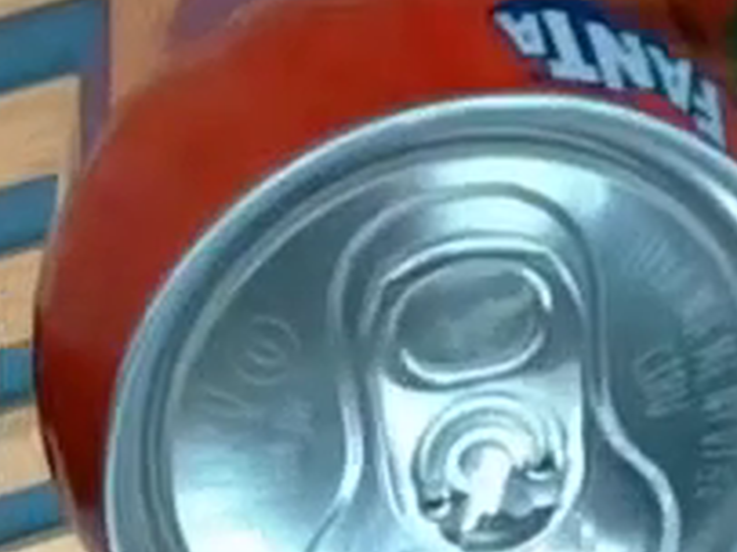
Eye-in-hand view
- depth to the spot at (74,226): 0.089 m.
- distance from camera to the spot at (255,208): 0.075 m.
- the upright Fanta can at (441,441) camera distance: 0.084 m.
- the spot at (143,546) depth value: 0.082 m.
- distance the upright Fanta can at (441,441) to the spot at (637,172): 0.023 m.
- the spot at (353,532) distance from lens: 0.085 m.
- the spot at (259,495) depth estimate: 0.084 m.
